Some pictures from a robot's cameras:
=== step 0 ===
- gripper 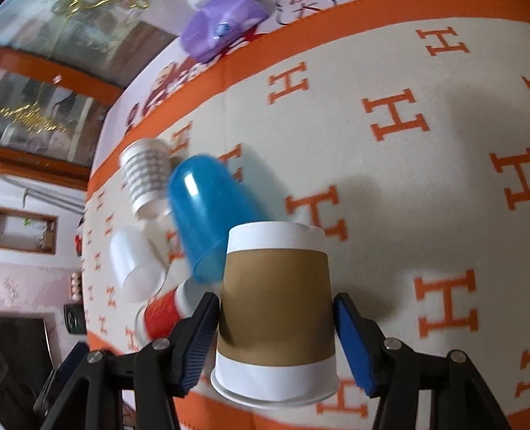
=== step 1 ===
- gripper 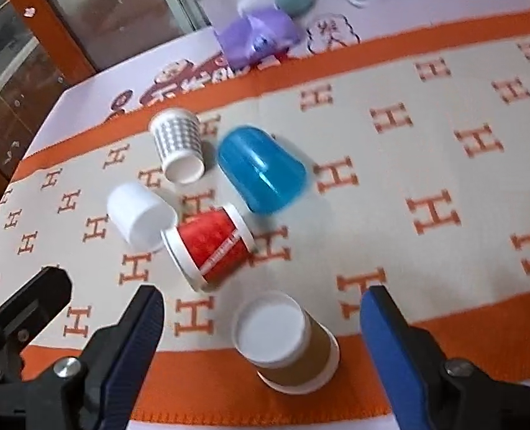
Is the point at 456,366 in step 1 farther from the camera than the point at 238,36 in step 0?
no
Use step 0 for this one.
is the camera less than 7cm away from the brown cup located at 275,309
no
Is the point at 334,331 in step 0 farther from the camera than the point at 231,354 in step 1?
no
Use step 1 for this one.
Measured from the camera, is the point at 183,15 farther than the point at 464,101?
yes
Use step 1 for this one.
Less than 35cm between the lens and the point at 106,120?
no
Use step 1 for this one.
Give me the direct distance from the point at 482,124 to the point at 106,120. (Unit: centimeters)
67.0cm
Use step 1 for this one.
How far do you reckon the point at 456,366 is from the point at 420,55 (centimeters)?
52.7cm
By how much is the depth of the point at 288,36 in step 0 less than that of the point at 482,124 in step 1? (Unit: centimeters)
14.3cm
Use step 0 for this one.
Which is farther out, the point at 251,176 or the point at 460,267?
the point at 251,176
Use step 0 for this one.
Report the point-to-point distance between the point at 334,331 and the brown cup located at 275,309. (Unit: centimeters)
3.7cm
